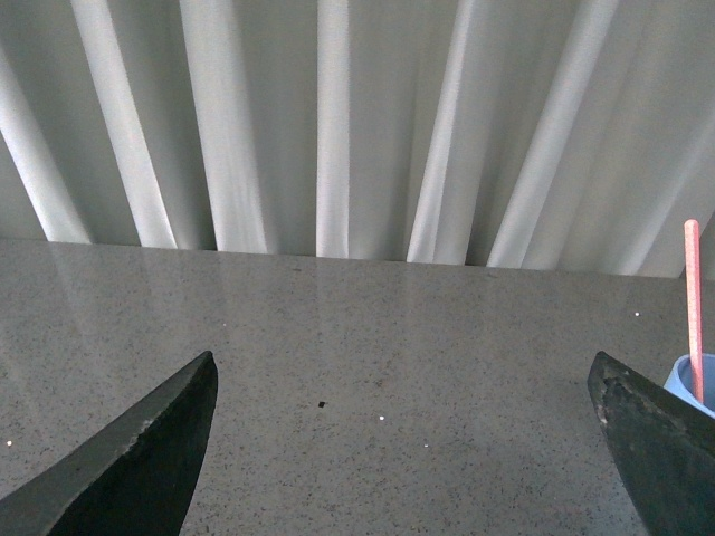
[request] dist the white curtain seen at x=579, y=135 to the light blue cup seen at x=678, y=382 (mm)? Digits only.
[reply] 333
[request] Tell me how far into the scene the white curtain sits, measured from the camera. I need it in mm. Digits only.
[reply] 546
